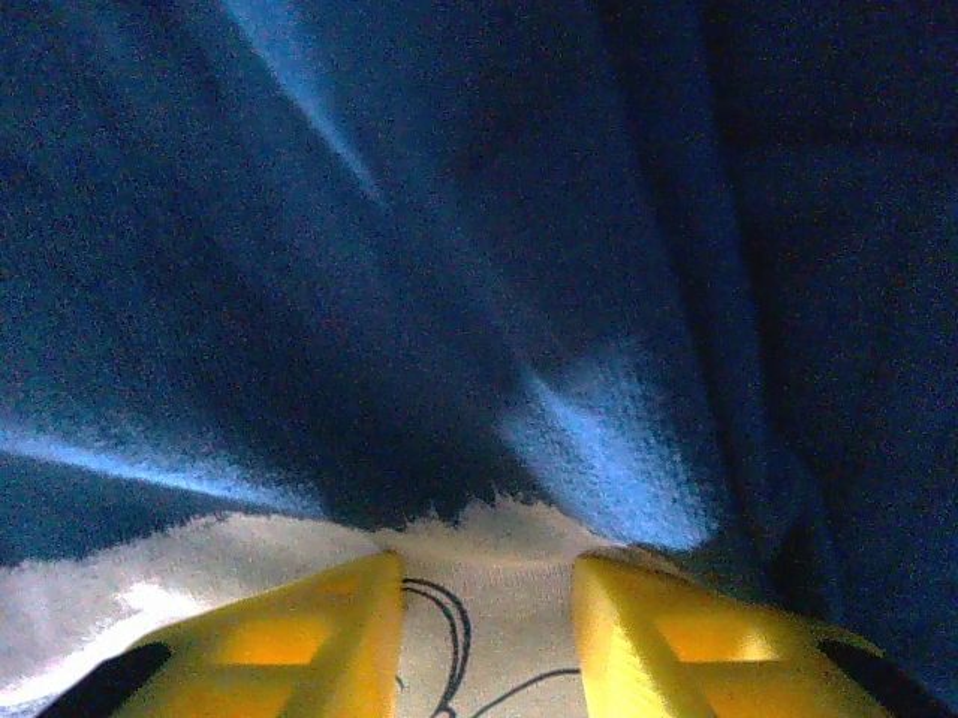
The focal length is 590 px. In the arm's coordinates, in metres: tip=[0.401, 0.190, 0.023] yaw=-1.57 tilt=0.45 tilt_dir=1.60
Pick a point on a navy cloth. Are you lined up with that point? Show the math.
Navy cloth: at (367, 265)
Going straight down, the gripper lands at: (490, 581)
Error right in the image ≈ -0.017 m
Error up in the image ≈ 0.050 m
Image right, in the arm's axes = (cos(yaw), sin(yaw)) = (cos(-1.57), sin(-1.57)) = (0.001, -1.000)
Image up, in the arm's axes = (-sin(yaw), cos(yaw)) = (1.000, 0.001)
Move = error right × image right + error up × image up = -0.017 × (0.001, -1.000) + 0.050 × (1.000, 0.001) = (0.050, 0.017) m
Goal = tip + move = (0.401, 0.190) + (0.050, 0.017) = (0.451, 0.207) m
Length of the move = √(0.050² + 0.017²) = 0.053 m
Lined up (within 0.02 m)? 0.053 ≥ 0.02, so no
